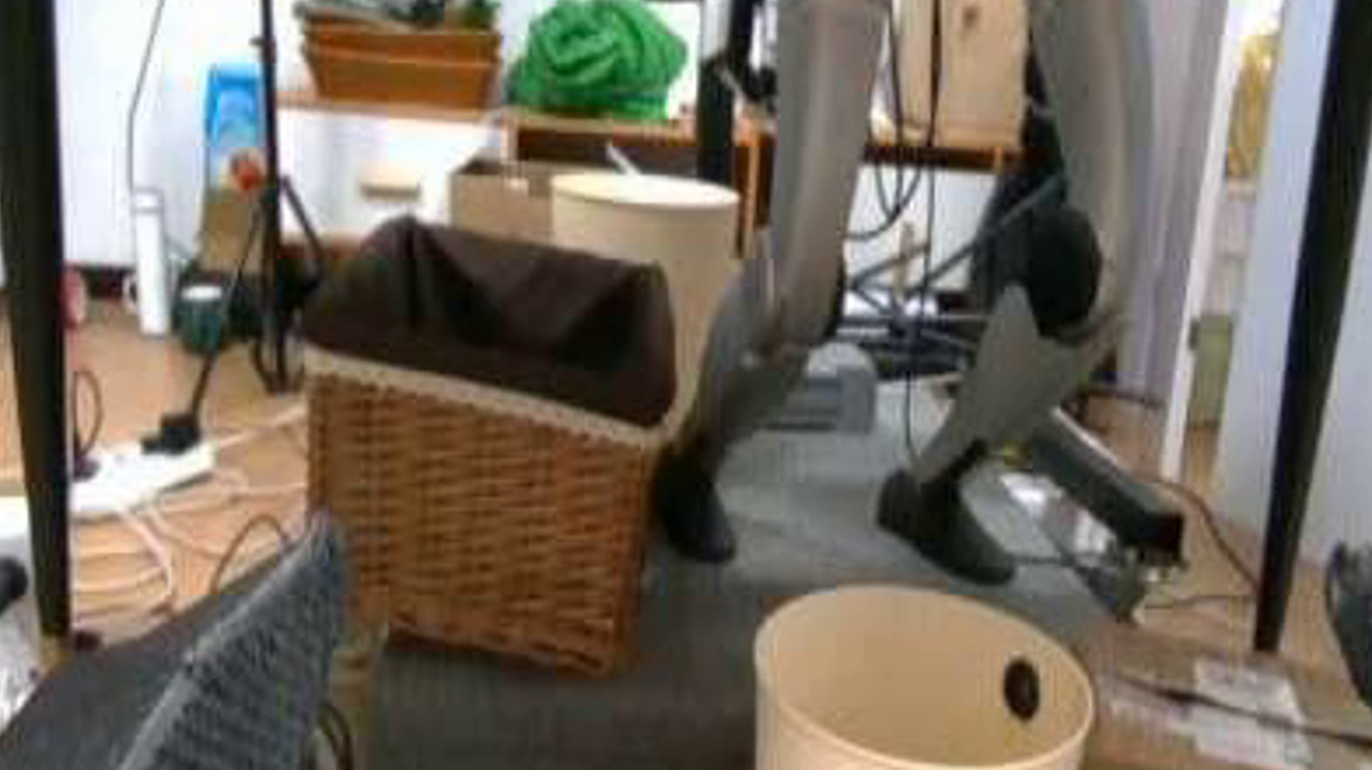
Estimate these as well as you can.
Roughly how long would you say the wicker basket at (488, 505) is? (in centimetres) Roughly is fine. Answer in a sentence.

The span of the wicker basket at (488, 505) along its longest direction is 29 centimetres.

